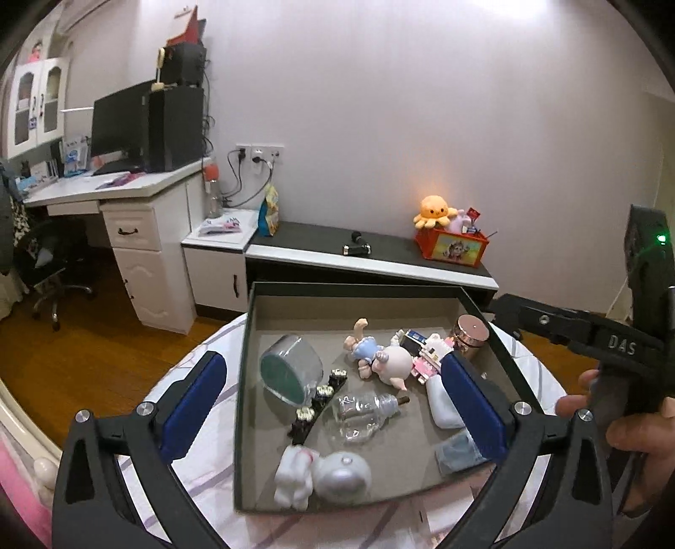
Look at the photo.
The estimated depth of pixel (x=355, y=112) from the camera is 1.017 metres.
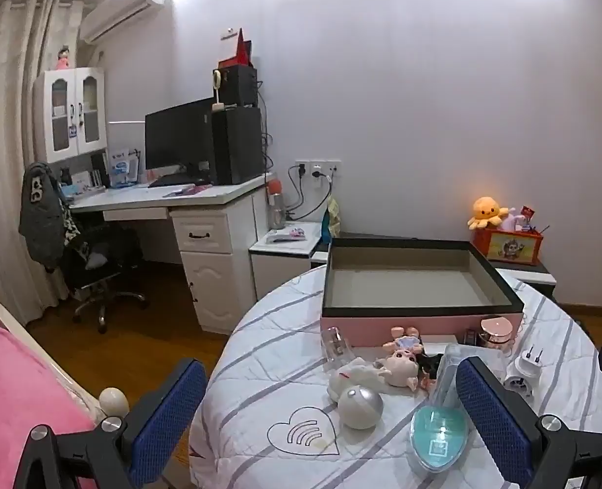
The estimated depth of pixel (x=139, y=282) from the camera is 2.047 metres.
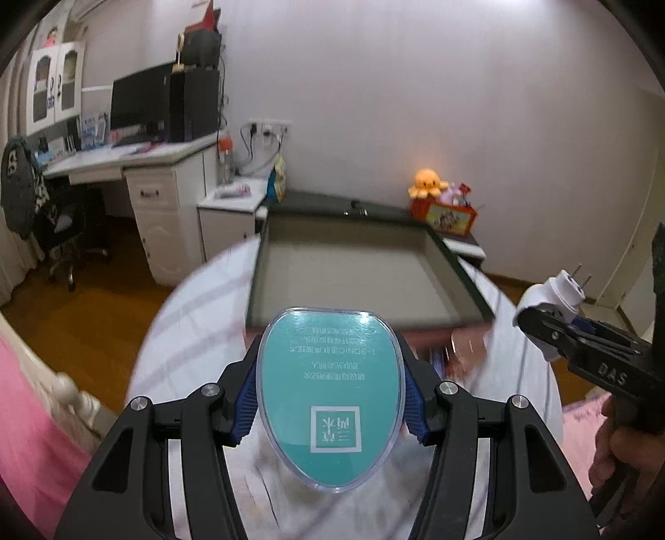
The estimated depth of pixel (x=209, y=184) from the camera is 1.163 metres.
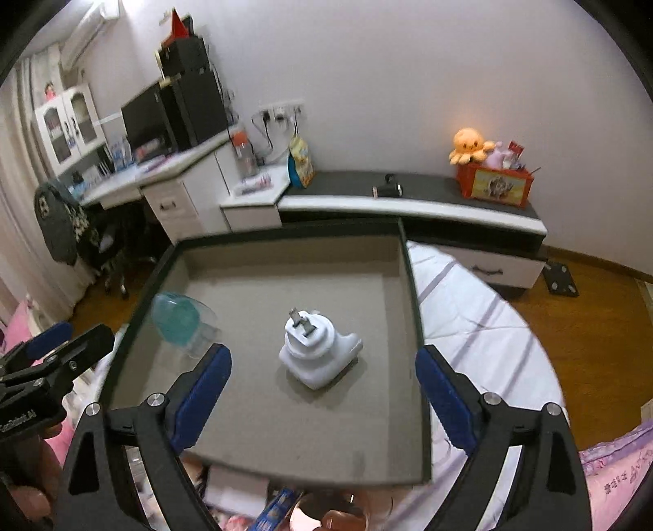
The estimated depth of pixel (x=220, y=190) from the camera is 1.089 metres.
